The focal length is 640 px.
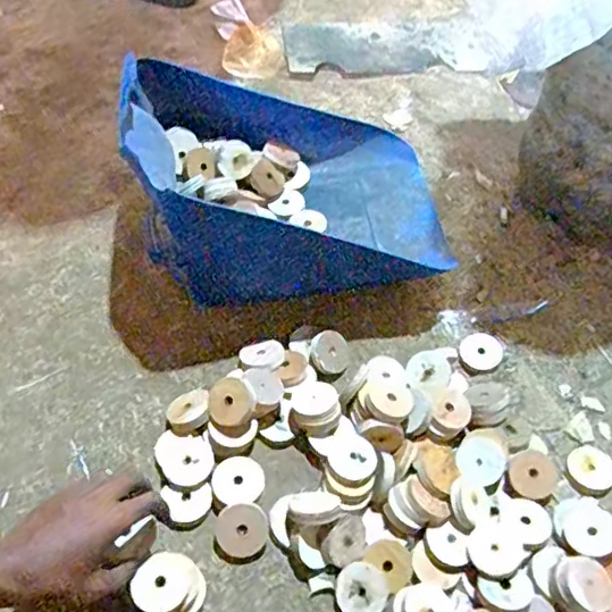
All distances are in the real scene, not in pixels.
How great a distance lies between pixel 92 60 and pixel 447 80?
582mm

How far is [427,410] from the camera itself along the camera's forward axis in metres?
0.69

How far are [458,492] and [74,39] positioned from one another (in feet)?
2.98

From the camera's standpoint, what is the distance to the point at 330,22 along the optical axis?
45.33 inches

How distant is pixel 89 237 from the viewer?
84.8 cm

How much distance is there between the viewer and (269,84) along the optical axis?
1067 mm

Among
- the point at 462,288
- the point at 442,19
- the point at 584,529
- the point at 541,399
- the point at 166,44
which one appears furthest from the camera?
the point at 442,19

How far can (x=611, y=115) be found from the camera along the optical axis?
0.75 metres

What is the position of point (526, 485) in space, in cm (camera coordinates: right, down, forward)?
(23.1, 18.8, 67.2)

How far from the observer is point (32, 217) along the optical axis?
2.862ft

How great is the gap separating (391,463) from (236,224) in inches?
11.98

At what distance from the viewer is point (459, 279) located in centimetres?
86.6

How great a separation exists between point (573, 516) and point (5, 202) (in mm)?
805

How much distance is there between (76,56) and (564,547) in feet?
3.20

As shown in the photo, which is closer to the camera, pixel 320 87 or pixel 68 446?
pixel 68 446

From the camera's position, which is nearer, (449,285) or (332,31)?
(449,285)

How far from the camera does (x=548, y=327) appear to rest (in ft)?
2.71

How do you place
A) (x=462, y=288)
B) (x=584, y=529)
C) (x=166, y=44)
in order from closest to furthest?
(x=584, y=529) → (x=462, y=288) → (x=166, y=44)

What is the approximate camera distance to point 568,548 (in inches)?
24.78

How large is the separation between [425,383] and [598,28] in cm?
40.2

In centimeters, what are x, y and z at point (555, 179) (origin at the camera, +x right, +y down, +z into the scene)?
(33.2, -16.7, 85.1)

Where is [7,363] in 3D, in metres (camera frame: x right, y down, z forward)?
(-0.339, 0.066, 0.731)
